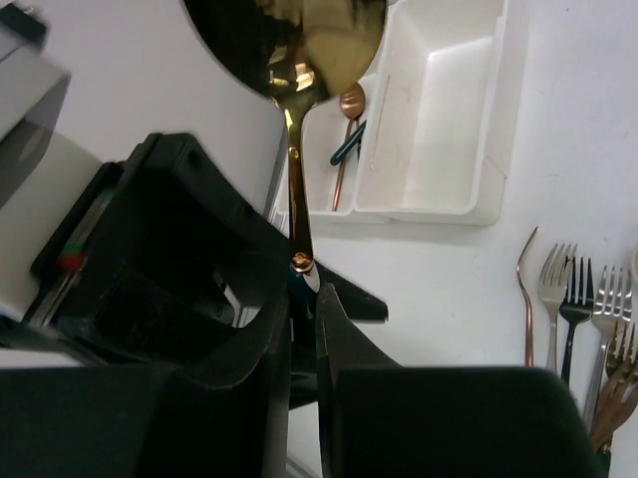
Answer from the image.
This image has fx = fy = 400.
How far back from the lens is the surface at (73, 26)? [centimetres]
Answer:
53.1 cm
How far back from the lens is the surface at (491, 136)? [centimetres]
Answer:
37.2 cm
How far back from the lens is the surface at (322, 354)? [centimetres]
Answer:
8.3 cm
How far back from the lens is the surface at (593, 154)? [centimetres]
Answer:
37.6 cm
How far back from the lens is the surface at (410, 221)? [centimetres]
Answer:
48.3 cm
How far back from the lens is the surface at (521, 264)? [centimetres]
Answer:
39.8 cm
